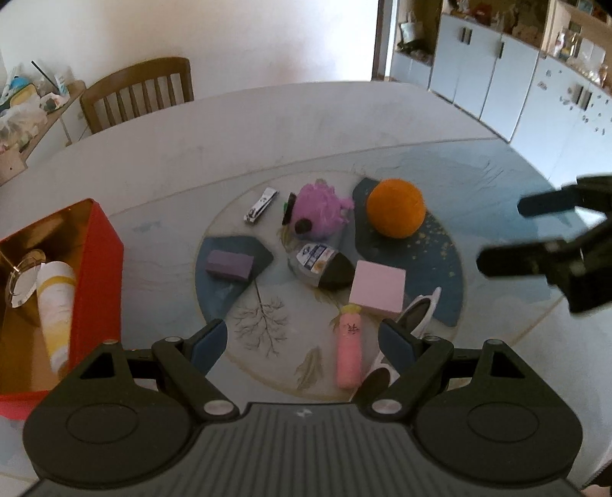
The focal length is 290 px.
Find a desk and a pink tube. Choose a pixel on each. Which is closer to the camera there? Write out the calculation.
Desk: at (306, 127), depth ≈ 39.8 cm
Pink tube: at (349, 350), depth ≈ 18.7 cm
Depths: 18.7 < 39.8
Closer: pink tube
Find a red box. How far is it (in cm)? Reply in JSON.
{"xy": [101, 267], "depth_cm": 19.6}
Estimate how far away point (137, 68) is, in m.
0.756
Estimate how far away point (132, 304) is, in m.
0.216
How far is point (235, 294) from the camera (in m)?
0.226
